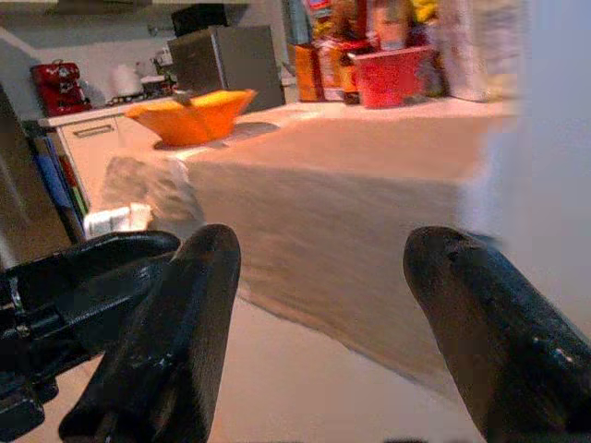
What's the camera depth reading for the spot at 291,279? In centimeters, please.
around 36.5 centimetres
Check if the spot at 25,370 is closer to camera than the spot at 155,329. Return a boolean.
false
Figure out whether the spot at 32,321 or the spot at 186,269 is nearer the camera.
the spot at 186,269
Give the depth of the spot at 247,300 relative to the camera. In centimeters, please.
around 44.8 centimetres
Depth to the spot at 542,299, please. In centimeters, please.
around 6.6 centimetres
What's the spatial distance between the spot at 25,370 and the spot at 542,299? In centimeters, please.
around 17.7 centimetres
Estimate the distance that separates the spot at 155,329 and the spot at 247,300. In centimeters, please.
around 39.8 centimetres
